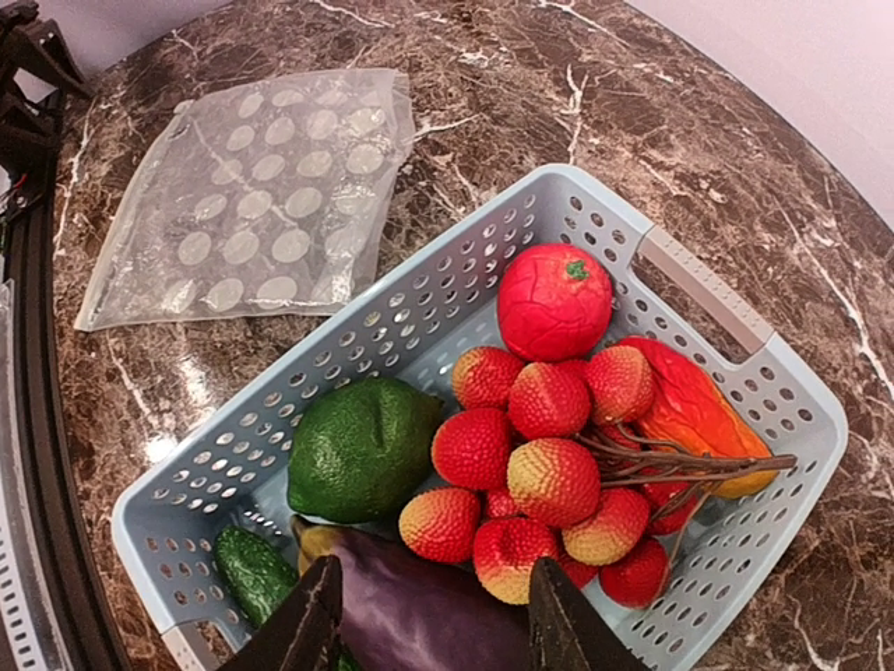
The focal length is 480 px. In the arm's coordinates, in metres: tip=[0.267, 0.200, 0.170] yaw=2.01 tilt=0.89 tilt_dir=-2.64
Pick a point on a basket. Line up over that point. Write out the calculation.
Basket: at (587, 210)
Where the gripper would land: (455, 563)
Gap right in the image ≈ 0.074 m
Gap up in the image ≈ 0.169 m
Image right, in the arm's axes = (cos(yaw), sin(yaw)) = (cos(2.01), sin(2.01)) = (-0.425, 0.905)
Image up, in the arm's axes = (-sin(yaw), cos(yaw)) = (-0.905, -0.425)
Move = gap right × image right + gap up × image up = 0.074 × (-0.425, 0.905) + 0.169 × (-0.905, -0.425) = (-0.184, -0.005) m
Target = tip + move = (0.267, 0.200) + (-0.184, -0.005) = (0.083, 0.195) m
Distance to move = √((-0.184)² + (-0.005)²) = 0.184 m
Already lined up (within 0.02 m)? 0.184 ≥ 0.02, so no
